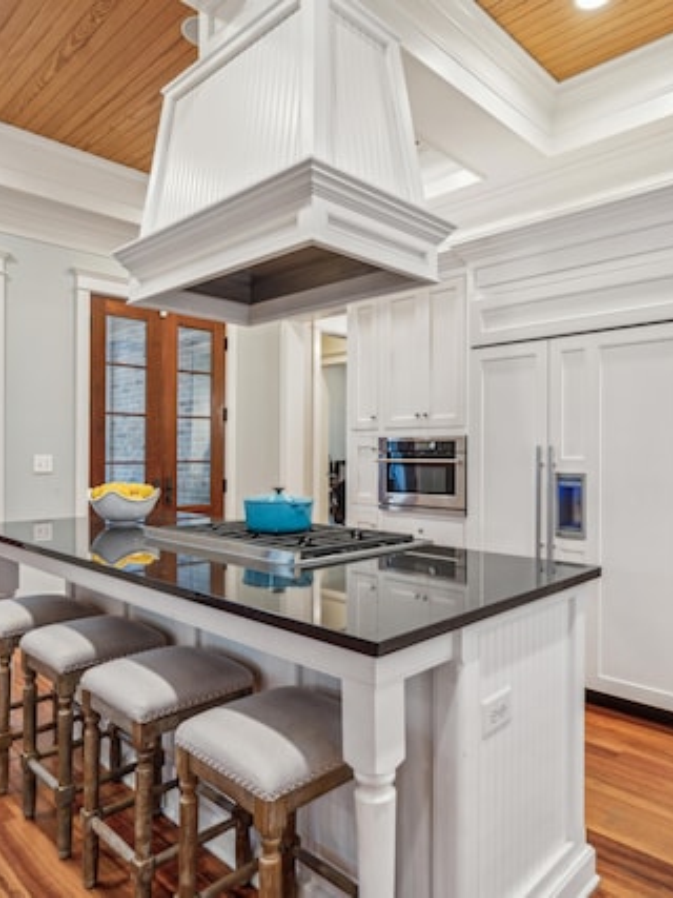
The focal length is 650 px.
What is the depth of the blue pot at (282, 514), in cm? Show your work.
Edges: (243, 511), (312, 511)
True size ≈ 24.2 cm
Size in the image = 312 - 243 = 69 px
Distance from the camera = focal length · true size / size in the image = 650 · 24.2 / 69 = 228.0 cm
